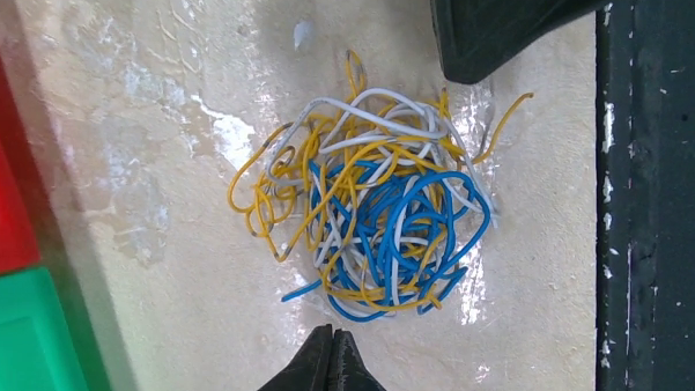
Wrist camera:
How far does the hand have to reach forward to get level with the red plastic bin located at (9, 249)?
1.0 in
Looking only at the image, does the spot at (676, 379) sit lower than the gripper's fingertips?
Yep
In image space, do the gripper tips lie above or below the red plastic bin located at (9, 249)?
Below
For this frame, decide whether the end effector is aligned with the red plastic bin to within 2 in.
Nope
